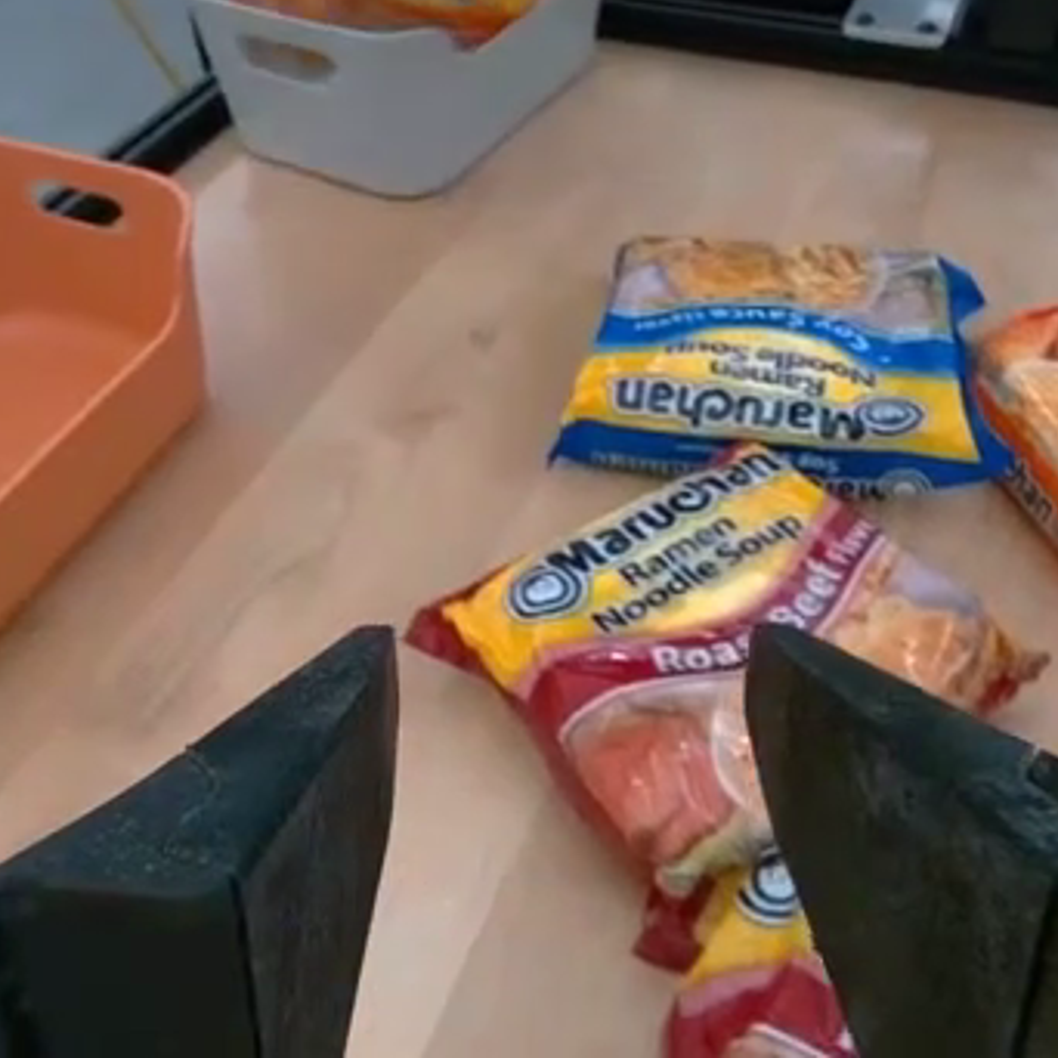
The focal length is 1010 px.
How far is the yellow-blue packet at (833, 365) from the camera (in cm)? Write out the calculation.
Actual size ≈ 12.2 cm
Edge pixels: (591, 346), (967, 376)
Size in pixels = √((967 - 591)² + (376 - 346)²) = 377 px
Distance = focal length · actual size / size in pixels = 1010 · 12.2 / 377 = 32.7 cm
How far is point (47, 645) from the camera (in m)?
0.313
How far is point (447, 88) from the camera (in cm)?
44.1
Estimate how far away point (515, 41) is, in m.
0.469
